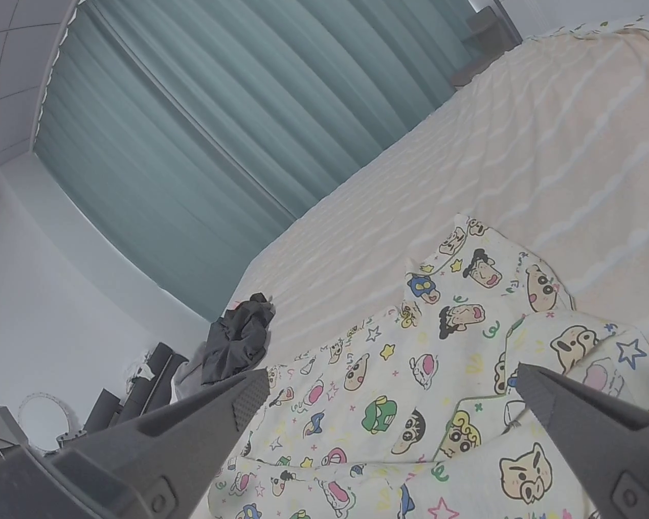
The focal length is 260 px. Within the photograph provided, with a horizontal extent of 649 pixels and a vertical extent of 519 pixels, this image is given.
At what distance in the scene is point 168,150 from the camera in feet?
5.670

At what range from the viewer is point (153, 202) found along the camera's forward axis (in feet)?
6.579

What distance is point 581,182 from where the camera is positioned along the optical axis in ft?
0.721

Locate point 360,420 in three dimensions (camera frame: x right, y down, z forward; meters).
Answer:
(0.038, 0.204, 0.307)

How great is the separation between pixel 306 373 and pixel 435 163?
0.594m

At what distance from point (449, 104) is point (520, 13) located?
0.500 m

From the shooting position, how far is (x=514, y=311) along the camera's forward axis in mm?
225

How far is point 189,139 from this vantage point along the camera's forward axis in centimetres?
166.2

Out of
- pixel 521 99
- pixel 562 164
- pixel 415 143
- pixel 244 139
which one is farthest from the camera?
pixel 244 139

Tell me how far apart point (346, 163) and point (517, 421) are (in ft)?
5.311

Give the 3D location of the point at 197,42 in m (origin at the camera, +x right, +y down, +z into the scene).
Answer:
(-0.856, -1.281, 1.287)

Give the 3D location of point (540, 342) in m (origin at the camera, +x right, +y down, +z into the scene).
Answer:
(0.181, 0.077, 0.174)

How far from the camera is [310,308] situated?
648mm

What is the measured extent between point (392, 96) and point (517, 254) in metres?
1.416

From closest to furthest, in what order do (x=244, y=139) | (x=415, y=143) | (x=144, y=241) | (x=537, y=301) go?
(x=537, y=301)
(x=415, y=143)
(x=244, y=139)
(x=144, y=241)

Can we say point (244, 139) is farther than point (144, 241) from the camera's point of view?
No

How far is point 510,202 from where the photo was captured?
0.323 metres

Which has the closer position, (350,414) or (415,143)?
(350,414)

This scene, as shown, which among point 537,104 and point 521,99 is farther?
point 521,99

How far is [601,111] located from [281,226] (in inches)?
73.84

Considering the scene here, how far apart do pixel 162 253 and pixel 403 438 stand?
8.525ft

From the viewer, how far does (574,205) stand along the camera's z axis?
0.223 metres

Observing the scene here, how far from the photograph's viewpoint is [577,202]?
21.9 cm
